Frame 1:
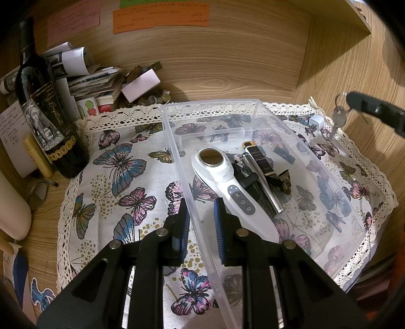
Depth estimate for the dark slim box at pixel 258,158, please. About 22.8 centimeters from the camera.
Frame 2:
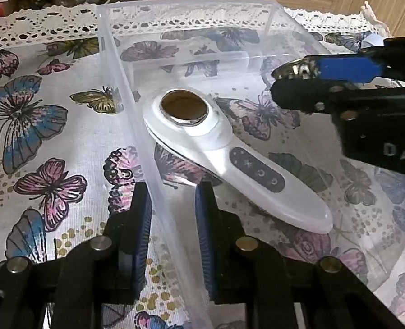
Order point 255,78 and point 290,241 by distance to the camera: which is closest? Point 290,241 is closer to the camera.
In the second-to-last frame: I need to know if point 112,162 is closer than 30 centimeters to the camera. Yes.
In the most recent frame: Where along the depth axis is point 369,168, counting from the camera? 22.4 centimeters, roughly.
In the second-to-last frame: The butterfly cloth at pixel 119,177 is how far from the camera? About 20.0 centimeters from the camera.
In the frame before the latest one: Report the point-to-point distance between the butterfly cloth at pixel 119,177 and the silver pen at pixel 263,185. The distance is about 19.9 centimeters.
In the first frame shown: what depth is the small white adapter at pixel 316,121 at Approximately 31.1 centimeters.
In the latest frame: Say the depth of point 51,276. Looks like 6.9 centimeters.
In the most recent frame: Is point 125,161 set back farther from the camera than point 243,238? Yes.
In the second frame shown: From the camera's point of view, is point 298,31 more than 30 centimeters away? No.
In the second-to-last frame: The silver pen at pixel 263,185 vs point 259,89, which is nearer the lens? Pretty sure it's the silver pen at pixel 263,185.
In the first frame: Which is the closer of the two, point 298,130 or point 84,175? Point 84,175, it seems.
